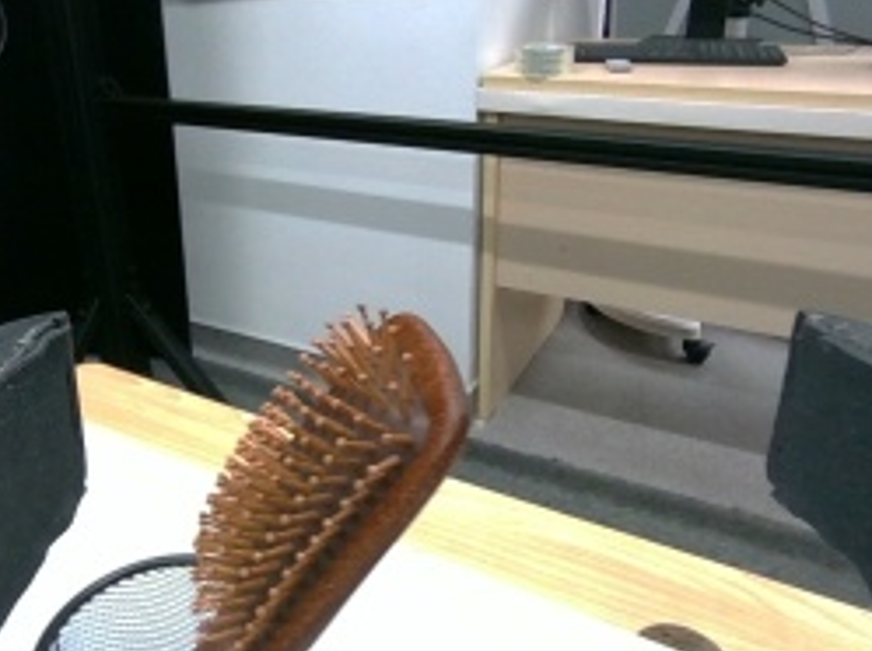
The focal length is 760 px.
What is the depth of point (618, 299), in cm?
142.9
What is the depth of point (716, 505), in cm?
139.1
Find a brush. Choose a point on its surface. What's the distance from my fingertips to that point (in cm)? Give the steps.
Where the fingertips would meet: at (418, 337), depth ≈ 11.2 cm
Brush: at (341, 456), depth ≈ 22.4 cm
Forward = object depth − fingertip depth = 22.4 − 11.2 = 11.2 cm
Right of the fingertips ≈ -1.4 cm
Down from the fingertips ≈ 4.2 cm
Total distance = √(forward² + right² + down²) = √(11.2² + (-1.4)² + 4.2²) = 12.0 cm
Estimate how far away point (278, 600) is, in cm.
22.8
